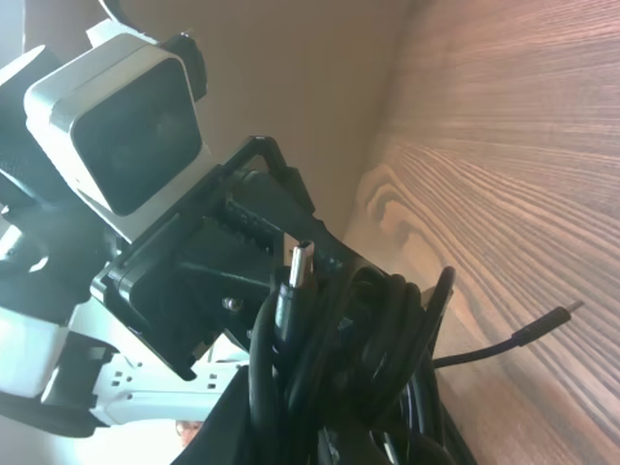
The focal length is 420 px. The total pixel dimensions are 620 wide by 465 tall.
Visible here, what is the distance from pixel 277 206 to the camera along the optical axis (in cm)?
15.0

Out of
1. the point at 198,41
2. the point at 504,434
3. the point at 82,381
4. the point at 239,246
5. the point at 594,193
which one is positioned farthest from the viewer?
the point at 198,41

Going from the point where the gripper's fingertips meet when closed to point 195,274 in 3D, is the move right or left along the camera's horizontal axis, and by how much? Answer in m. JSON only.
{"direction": "left", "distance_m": 0.034}

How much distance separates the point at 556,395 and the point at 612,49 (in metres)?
0.257

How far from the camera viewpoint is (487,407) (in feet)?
1.217

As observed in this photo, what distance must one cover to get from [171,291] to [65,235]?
0.122 meters

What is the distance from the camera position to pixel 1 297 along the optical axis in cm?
23.7

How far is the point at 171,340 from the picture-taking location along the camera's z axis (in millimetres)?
161

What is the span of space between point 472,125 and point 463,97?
5.9cm

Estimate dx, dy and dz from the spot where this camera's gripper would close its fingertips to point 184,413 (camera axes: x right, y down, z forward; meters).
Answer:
(-0.118, 0.143, 0.308)

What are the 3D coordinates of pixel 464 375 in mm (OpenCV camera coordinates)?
(149, 138, 413)

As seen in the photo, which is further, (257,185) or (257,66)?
(257,66)

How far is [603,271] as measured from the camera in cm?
28.9

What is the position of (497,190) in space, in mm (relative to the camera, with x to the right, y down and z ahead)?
(185, -42, 425)

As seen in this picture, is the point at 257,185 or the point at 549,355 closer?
the point at 257,185

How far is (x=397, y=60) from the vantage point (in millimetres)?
835

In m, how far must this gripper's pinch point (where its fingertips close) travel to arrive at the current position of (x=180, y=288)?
0.071

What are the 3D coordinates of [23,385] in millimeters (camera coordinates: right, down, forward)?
(-254, 136, 354)

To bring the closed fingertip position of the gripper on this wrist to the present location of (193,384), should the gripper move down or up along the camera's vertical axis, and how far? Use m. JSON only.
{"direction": "down", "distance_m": 0.116}

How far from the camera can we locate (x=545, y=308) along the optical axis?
1.088ft

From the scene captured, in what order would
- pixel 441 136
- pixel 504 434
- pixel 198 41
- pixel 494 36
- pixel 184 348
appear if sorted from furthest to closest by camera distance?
pixel 198 41
pixel 441 136
pixel 494 36
pixel 504 434
pixel 184 348

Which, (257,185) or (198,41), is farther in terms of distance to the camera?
(198,41)

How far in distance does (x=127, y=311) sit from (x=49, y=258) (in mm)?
111

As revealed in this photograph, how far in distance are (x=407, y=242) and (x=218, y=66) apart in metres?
0.530

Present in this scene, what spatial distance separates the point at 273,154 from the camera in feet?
0.626

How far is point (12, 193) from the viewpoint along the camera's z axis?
0.207m

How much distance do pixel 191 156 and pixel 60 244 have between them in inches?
5.12
